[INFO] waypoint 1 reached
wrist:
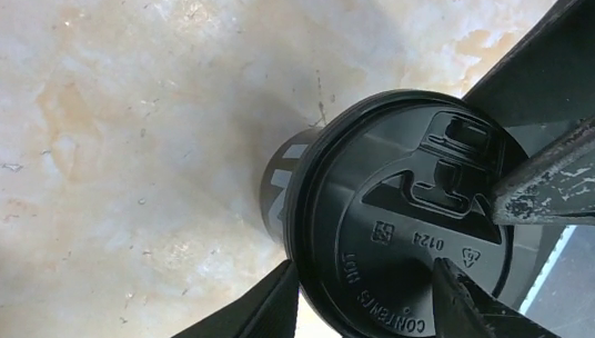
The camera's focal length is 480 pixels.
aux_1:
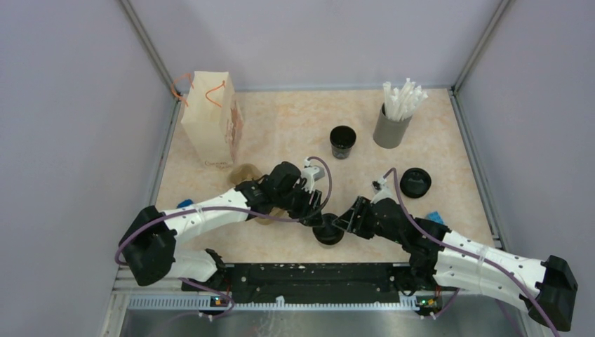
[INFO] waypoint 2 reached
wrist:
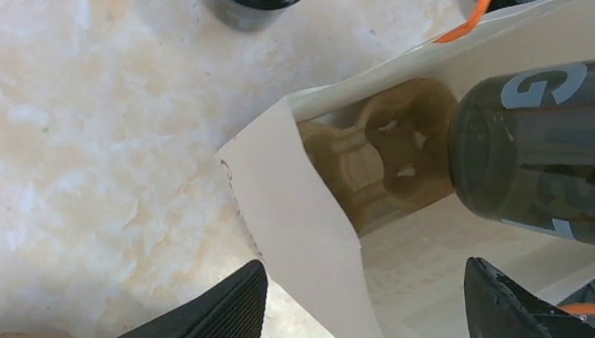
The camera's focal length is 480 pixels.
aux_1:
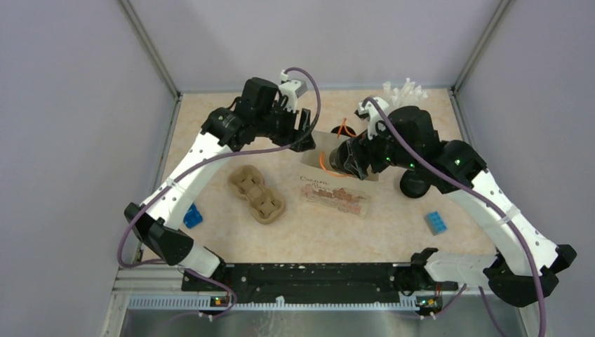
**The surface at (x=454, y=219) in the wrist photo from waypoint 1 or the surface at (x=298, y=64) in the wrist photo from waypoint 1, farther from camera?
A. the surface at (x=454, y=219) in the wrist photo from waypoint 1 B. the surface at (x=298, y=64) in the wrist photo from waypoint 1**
B. the surface at (x=298, y=64) in the wrist photo from waypoint 1

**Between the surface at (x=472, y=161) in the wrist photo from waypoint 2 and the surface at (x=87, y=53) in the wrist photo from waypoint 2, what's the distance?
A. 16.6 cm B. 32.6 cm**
B. 32.6 cm

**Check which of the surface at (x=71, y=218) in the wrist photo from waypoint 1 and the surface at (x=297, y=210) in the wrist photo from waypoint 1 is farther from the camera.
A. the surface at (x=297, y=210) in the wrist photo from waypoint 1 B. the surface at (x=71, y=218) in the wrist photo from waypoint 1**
B. the surface at (x=71, y=218) in the wrist photo from waypoint 1

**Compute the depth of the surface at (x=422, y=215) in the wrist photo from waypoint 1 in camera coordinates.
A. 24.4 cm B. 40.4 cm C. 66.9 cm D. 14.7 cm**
D. 14.7 cm

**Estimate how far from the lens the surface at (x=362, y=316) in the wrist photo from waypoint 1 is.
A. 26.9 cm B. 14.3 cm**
B. 14.3 cm

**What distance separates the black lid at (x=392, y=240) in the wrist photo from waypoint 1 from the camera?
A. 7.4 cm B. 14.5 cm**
B. 14.5 cm

